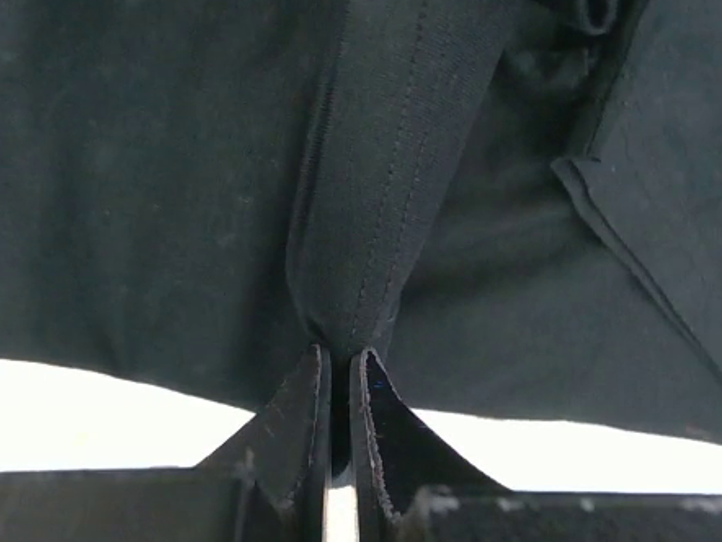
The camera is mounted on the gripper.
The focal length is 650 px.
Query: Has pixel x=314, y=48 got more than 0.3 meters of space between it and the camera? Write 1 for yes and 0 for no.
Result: 0
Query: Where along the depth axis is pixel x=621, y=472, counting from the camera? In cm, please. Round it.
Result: 23 centimeters from the camera.
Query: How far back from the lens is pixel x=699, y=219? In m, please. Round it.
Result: Its depth is about 0.19 meters.
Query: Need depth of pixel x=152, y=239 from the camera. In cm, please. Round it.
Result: I'd estimate 16 centimeters.
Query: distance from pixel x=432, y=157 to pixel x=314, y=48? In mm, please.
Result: roughly 38 millimeters
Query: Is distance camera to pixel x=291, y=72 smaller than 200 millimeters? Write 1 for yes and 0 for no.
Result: 1
